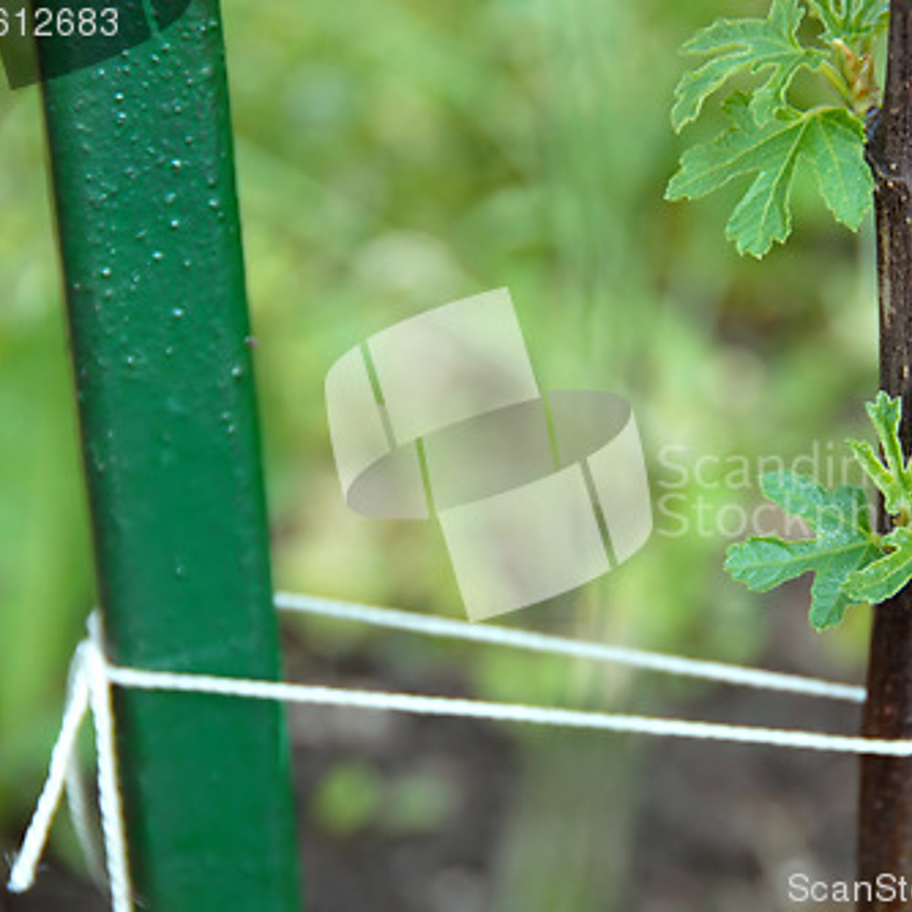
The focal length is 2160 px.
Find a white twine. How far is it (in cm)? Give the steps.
Pixel: (569, 648)
Edge pixels: (274, 599), (864, 697)
Apparent size = sqrt((864 - 274)**2 + (697 - 599)**2) = 598 px
True size ~ 12.4 cm
Distance = focal length * true size / apparent size = 2160 * 12.4 / 598 = 44.8 cm
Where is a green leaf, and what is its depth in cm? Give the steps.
Pixel: (779, 170)
Edge pixels: (670, 181), (864, 159)
Apparent size = sqrt((864 - 670)**2 + (181 - 159)**2) = 195 px
True size ~ 3.1 cm
Distance = focal length * true size / apparent size = 2160 * 3.1 / 195 = 34.3 cm
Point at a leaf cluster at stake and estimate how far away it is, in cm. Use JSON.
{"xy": [907, 509], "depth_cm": 35.8}
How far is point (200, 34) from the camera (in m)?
0.383
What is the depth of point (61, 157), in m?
0.388
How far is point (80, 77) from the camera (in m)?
0.381
